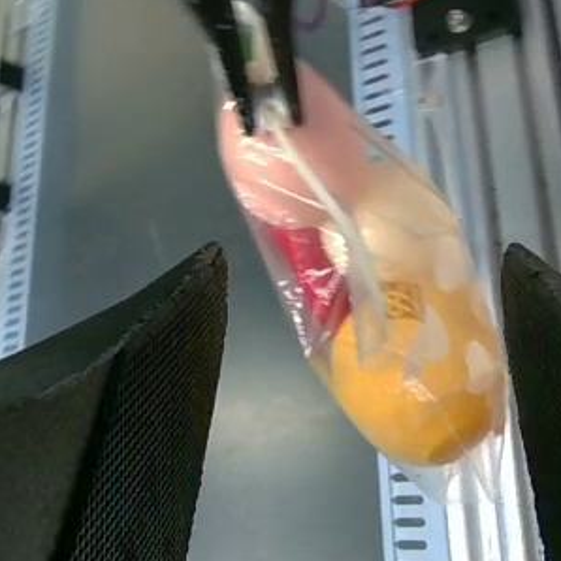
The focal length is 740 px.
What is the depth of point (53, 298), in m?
0.599
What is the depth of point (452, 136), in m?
0.443
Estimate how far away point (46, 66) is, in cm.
67.8
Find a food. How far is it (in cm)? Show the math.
Pixel: (426, 400)
Edges: (416, 283), (416, 465)
Apparent size = 465 - 283 = 182 px
Real size ≈ 5.8 cm
Depth = focal length × real size / apparent size = 740 × 5.8 / 182 = 23.6 cm
